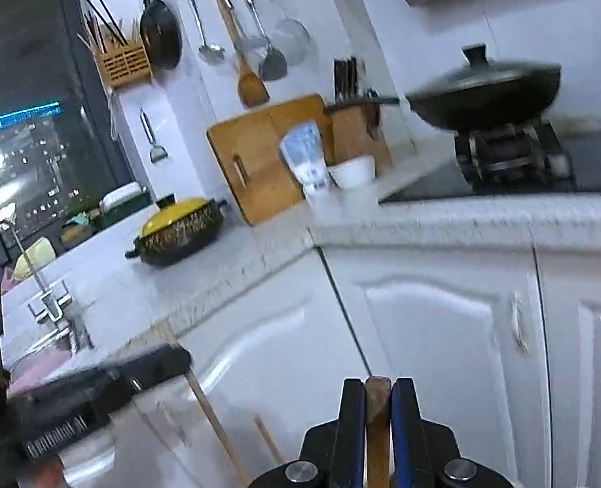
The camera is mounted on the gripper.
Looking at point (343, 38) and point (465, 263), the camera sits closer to point (465, 263).
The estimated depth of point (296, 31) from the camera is 110 centimetres.
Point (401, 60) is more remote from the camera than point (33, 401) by 92 centimetres.
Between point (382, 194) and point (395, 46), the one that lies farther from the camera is point (395, 46).
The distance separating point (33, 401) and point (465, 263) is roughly 55 centimetres.
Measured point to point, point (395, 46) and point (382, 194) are 59 centimetres apart.
